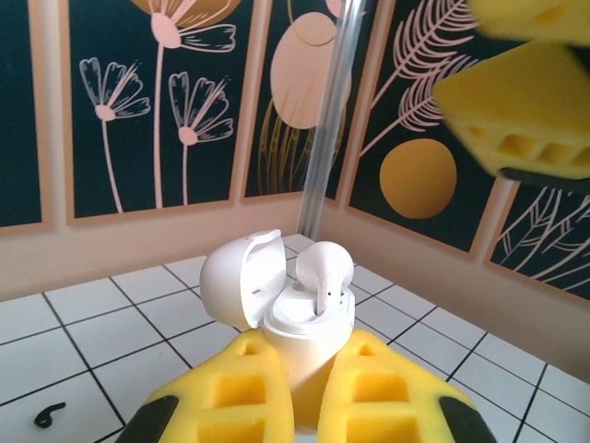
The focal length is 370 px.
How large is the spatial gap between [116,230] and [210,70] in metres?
0.33

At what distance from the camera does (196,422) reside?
0.200 ft

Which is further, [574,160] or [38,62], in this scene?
[38,62]

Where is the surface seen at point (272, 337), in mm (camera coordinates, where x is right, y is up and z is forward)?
(-5, -27, 88)

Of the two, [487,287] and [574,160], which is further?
[487,287]

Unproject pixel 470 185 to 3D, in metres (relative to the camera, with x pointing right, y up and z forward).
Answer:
(0.361, 0.076, 0.738)

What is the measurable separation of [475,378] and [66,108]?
0.72m

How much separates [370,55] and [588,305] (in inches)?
26.05

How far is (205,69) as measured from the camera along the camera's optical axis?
2.108 feet

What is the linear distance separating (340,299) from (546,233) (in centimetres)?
72.2

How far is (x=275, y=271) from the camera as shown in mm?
113

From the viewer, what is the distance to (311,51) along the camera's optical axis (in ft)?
2.67

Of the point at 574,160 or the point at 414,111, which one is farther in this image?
the point at 414,111

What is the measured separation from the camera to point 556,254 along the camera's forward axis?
65.4cm

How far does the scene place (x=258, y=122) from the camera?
0.78 m

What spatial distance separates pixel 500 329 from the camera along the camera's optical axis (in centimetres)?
73.1

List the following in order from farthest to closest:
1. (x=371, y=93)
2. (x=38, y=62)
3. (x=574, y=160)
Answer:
(x=371, y=93), (x=38, y=62), (x=574, y=160)

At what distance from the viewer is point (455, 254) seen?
77.4 cm

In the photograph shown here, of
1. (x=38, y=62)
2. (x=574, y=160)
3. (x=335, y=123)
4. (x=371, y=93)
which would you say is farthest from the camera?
(x=335, y=123)

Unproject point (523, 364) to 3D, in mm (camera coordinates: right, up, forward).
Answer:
(388, -237, 609)

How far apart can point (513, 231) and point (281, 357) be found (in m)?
0.74

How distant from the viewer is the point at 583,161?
117 mm

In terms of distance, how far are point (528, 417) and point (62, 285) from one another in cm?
72.3
